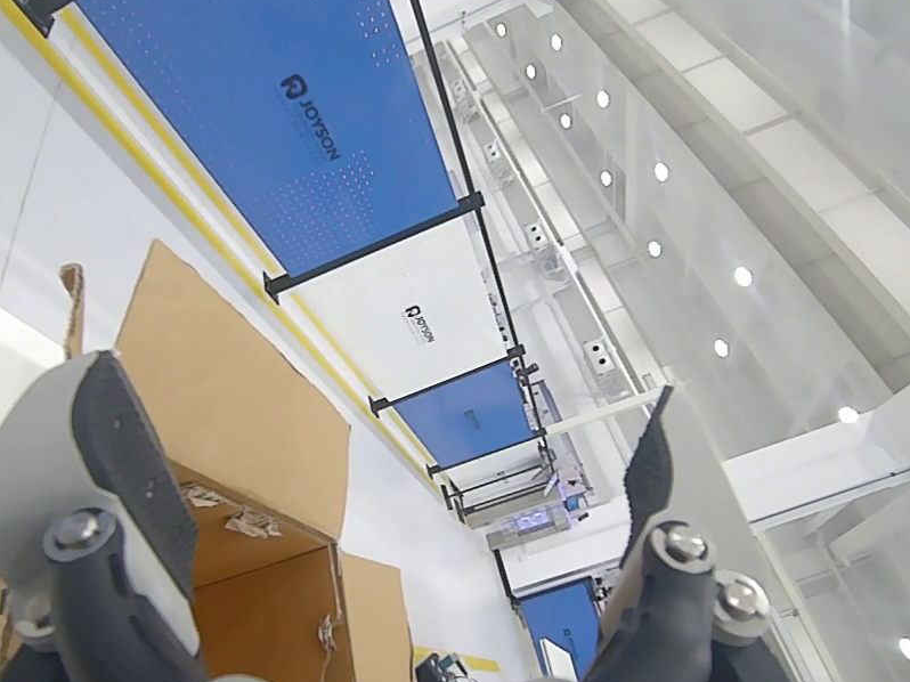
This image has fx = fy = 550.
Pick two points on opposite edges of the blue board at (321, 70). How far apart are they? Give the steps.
Real span ≈ 91.0 cm
Opposite edges: (185, 140), (398, 31)
Span in pixels = sqrt((398 - 185)^2 + (140 - 31)^2) = 239 px
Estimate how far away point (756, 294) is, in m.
6.471
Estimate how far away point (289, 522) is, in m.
0.443
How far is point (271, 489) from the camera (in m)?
0.414
